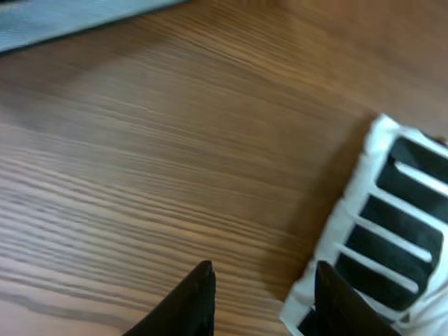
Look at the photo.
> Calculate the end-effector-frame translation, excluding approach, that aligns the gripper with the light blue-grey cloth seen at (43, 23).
left by 14.7 cm, then up by 7.1 cm
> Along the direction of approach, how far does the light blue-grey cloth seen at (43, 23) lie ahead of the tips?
approximately 14.8 cm
